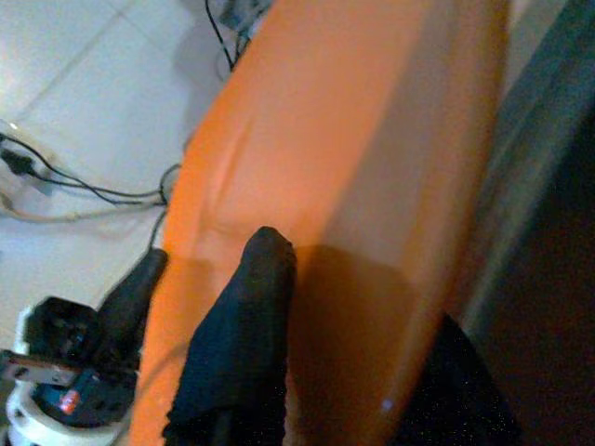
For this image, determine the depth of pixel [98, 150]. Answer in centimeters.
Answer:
66.4 cm.
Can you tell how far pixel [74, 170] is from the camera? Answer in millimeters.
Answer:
About 652 mm from the camera.
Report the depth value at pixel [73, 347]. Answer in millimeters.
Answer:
Somewhere near 218 mm.
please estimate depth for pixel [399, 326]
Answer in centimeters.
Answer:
About 6.4 cm.
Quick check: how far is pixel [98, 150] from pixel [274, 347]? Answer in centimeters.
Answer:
I get 71.5 cm.
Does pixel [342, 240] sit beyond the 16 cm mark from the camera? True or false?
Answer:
False.
